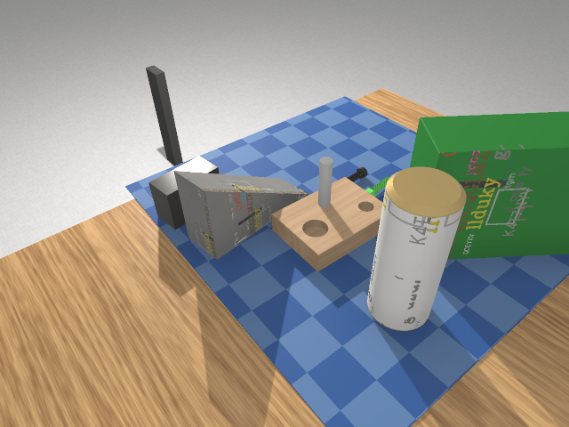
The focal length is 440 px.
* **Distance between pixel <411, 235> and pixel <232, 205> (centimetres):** 18 cm
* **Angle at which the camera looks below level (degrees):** 41 degrees
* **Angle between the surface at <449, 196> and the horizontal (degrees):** 0 degrees
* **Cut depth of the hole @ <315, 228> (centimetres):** 1 cm
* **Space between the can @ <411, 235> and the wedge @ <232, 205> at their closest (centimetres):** 13 cm
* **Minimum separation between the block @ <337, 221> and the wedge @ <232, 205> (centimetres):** 1 cm
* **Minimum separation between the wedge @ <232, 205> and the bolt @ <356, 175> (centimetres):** 4 cm
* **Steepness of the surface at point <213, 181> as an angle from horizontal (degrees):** 32 degrees
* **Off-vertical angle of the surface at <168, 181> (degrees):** 90 degrees
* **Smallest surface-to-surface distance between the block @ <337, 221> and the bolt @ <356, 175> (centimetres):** 1 cm
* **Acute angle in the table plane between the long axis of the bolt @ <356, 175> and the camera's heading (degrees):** 50 degrees
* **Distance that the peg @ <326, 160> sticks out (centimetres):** 5 cm
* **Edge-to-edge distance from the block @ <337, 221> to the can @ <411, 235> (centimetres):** 5 cm
